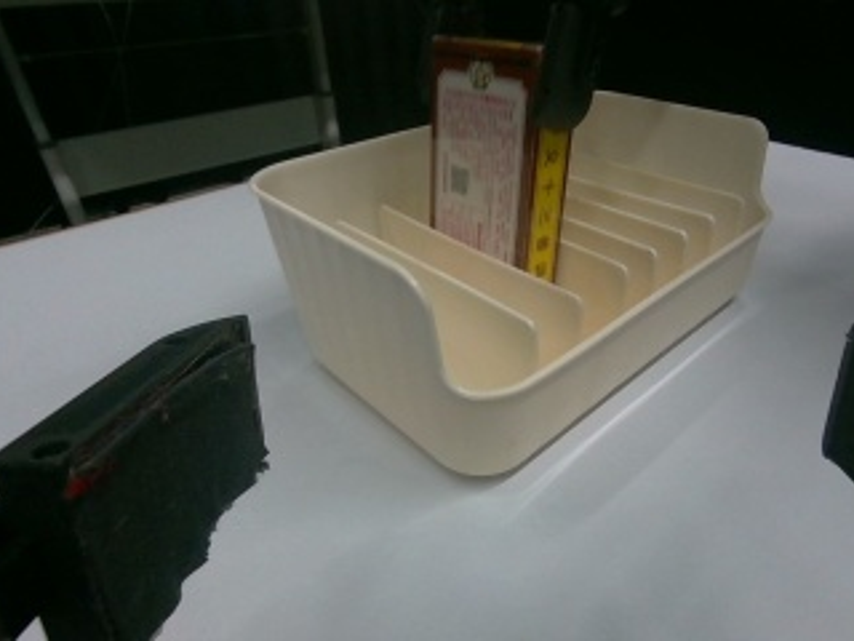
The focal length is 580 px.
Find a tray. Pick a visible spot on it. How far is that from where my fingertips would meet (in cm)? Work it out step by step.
Where the fingertips would meet: pixel (538, 359), depth ≈ 11.4 cm
Tray: pixel (481, 353), depth ≈ 22.4 cm
Ahead = object depth - fingertip depth = 22.4 - 11.4 = 11.0 cm
Right of the fingertips ≈ -1.2 cm
Down from the fingertips ≈ 0.5 cm
Total distance = sqrt(ahead^2 + right^2 + down^2) = sqrt(11.0^2 + (-1.2)^2 + 0.5^2) = 11.1 cm
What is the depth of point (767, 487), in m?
0.22
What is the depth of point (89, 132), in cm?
147.1
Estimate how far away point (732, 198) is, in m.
0.31
